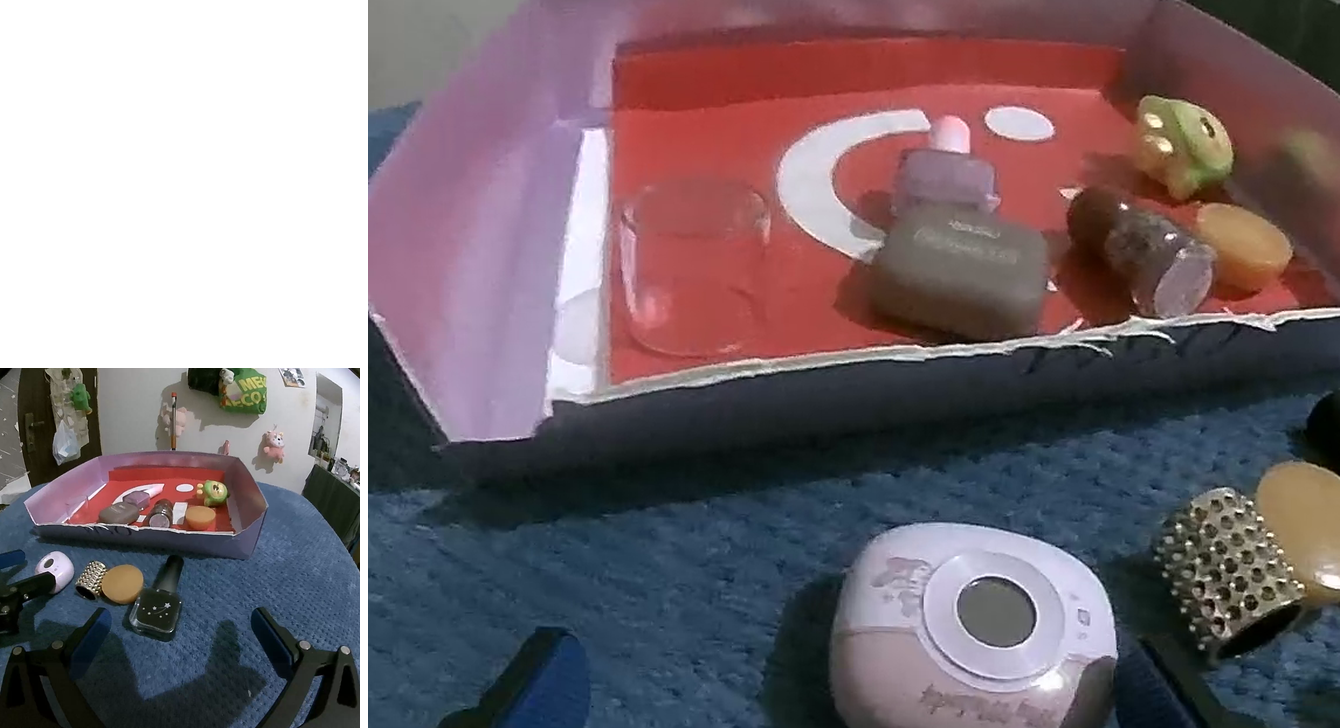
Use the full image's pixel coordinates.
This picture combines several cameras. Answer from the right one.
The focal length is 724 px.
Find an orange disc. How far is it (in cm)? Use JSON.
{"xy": [1322, 539], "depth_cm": 13.7}
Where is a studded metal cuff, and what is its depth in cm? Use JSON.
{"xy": [1229, 574], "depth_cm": 12.5}
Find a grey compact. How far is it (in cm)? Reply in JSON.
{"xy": [960, 270], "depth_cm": 18.7}
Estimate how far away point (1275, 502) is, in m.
0.143
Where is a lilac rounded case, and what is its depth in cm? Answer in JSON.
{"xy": [972, 644], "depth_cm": 11.2}
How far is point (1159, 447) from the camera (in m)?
0.175
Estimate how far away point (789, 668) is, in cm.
13.2
